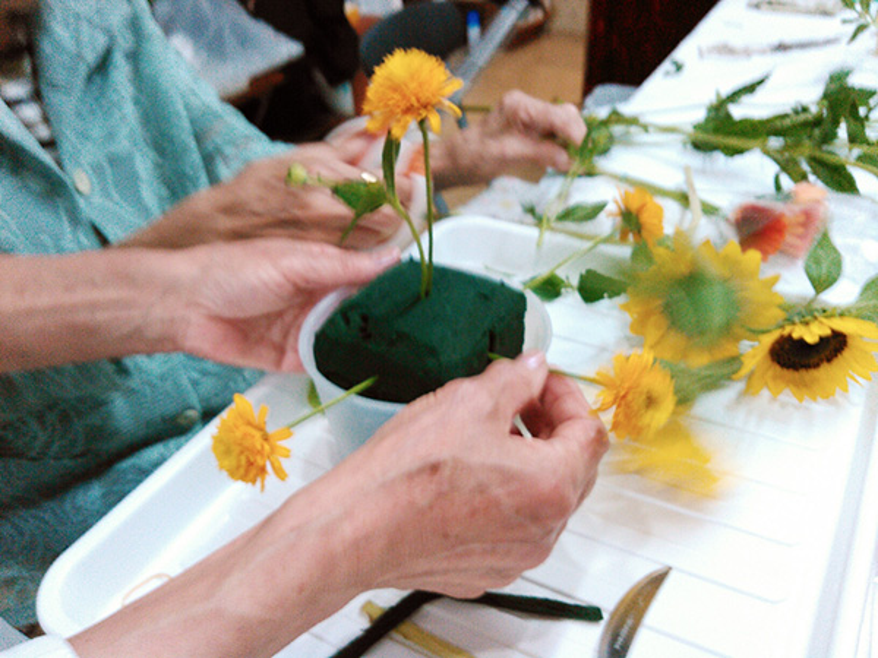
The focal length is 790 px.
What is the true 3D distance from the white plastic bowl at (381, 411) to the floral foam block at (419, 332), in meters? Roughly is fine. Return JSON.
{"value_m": 0.05}
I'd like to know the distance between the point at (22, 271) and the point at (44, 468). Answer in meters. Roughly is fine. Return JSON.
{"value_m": 0.15}
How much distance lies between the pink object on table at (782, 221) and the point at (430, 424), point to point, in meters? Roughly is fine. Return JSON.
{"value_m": 0.25}
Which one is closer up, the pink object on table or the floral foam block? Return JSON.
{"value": "floral foam block"}
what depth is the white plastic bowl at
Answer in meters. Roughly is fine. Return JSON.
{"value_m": 0.40}
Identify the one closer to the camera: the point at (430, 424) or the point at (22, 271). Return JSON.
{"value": "point at (430, 424)"}
